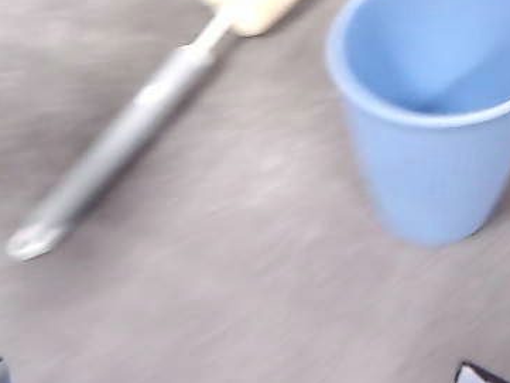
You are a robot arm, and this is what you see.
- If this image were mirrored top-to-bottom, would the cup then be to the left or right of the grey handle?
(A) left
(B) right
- (B)
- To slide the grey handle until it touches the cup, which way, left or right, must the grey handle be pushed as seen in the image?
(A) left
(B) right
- (B)
